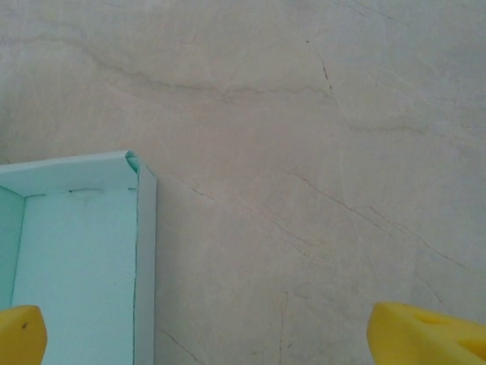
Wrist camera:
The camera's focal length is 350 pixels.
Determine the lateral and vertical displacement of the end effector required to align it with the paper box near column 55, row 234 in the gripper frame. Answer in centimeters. In gripper coordinates, pointing the fingers straight at the paper box near column 55, row 234 calls for a shift of 10.1 centimeters to the left and 5.7 centimeters down.
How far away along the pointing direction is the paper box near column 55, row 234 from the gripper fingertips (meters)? Along the tool axis, the paper box near column 55, row 234 sits beyond the tool tip by 0.130 meters.
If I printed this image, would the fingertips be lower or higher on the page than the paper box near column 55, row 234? The fingertips are lower in the image.
